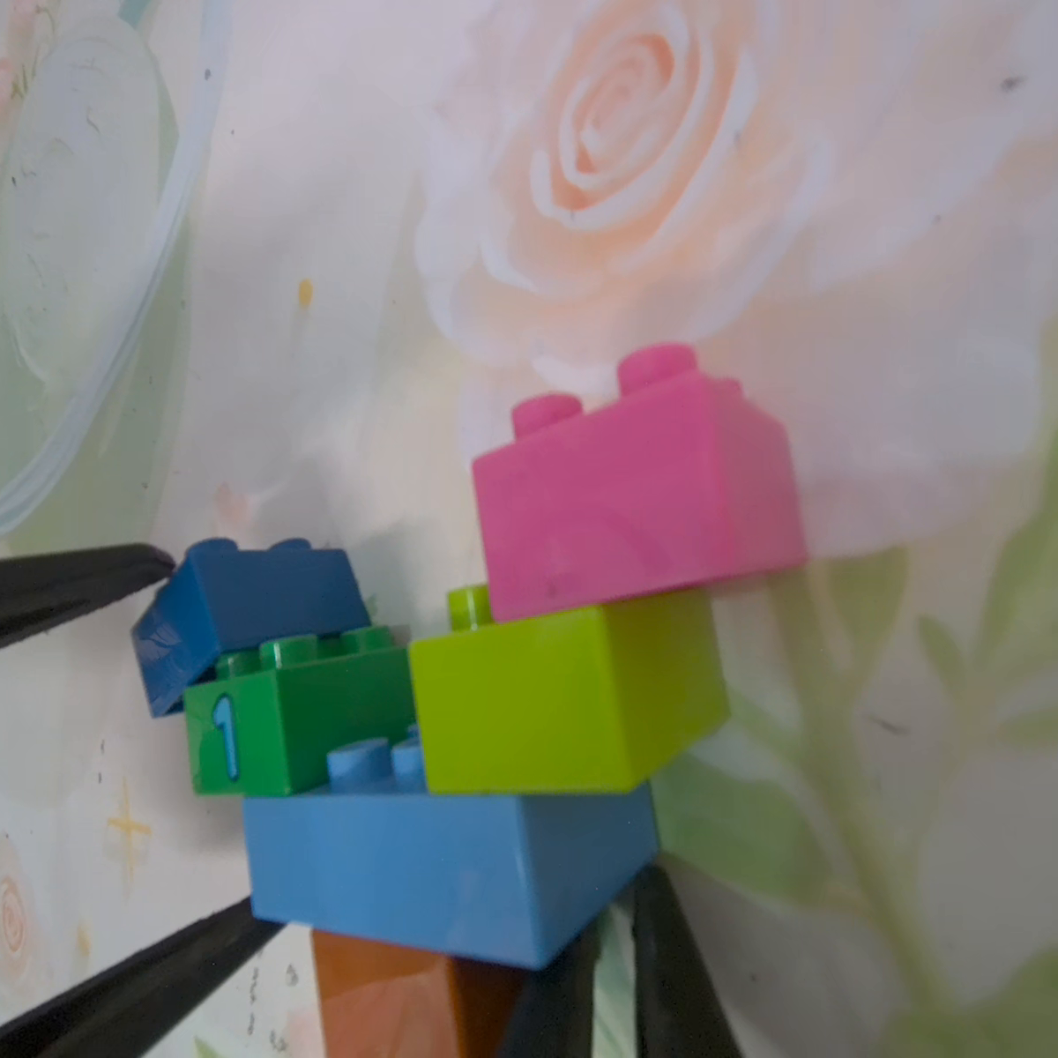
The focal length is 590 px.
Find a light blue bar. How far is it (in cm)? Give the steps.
Location: (442, 871)
Endpoints: (448, 954), (450, 796)
Apparent size = √((450 - 448)² + (954 - 796)²) = 158 px
True size ≈ 2.0 cm
Distance from the camera = focal length · true size / apparent size = 590 · 2.0 / 158 = 7.5 cm
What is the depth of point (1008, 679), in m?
0.073
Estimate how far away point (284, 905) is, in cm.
9.6
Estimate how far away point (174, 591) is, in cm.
11.7
